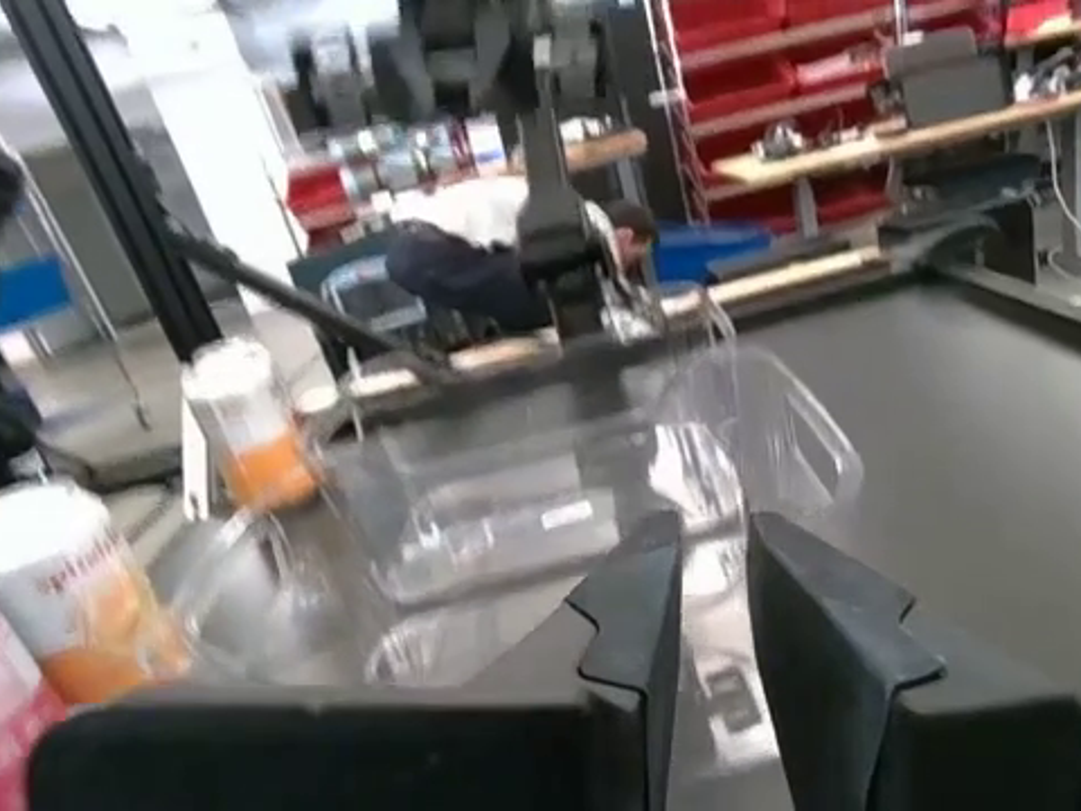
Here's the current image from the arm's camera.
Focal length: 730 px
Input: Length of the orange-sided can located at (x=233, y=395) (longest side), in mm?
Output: 146
